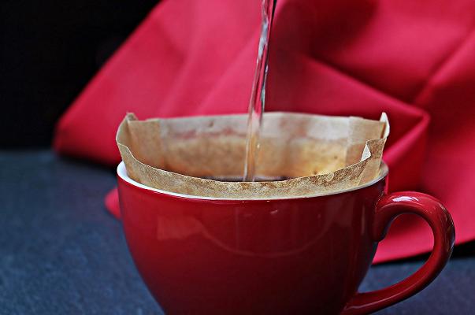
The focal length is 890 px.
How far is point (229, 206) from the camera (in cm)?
28.5
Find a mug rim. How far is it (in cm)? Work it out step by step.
Position in the image: (140, 186)
Opposite edges: (121, 179), (386, 174)
Apparent span = √((386 − 121)² + (179 − 174)²) = 265 px
Physical span ≈ 9.3 cm
Distance = focal length × physical span / apparent span = 890 × 9.3 / 265 = 31.2 cm
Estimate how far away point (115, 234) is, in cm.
44.0
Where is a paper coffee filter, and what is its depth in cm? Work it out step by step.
Position in the image: (277, 157)
Opposite edges: (121, 154), (381, 154)
Apparent span = 381 − 121 = 260 px
Physical span ≈ 10.4 cm
Distance = focal length × physical span / apparent span = 890 × 10.4 / 260 = 35.6 cm
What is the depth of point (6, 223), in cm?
45.6
